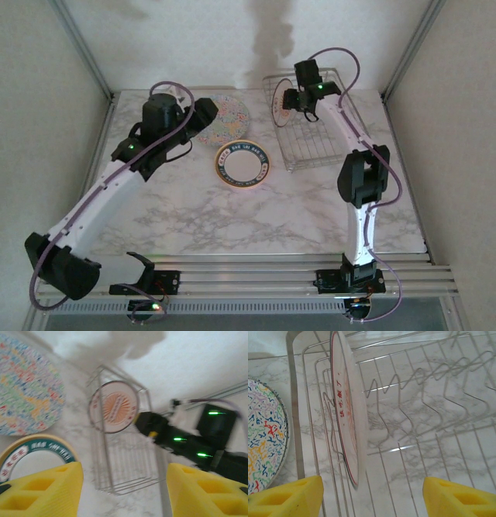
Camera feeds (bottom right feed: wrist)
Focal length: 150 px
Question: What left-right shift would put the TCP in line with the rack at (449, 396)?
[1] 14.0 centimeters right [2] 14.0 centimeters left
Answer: 1

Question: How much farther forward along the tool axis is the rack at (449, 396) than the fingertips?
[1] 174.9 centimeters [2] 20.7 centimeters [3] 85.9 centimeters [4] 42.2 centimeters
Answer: 2

